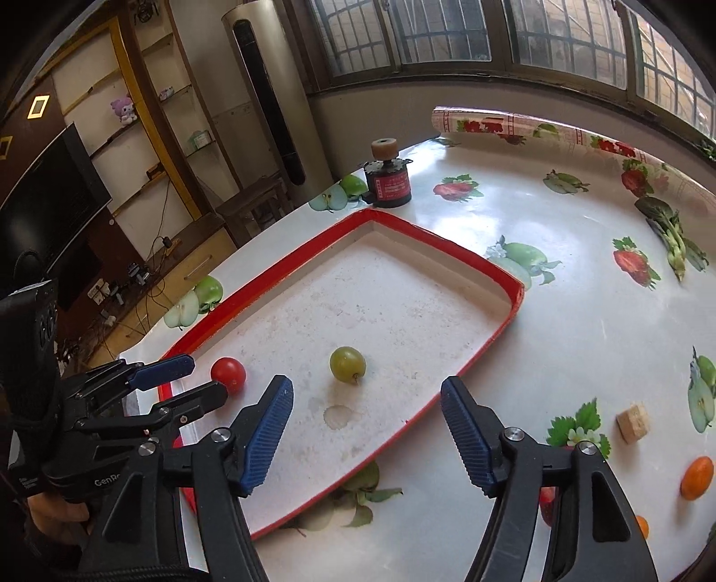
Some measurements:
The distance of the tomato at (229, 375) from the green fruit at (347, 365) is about 101 mm.
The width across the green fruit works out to 27 mm.
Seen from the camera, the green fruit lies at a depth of 190 mm.
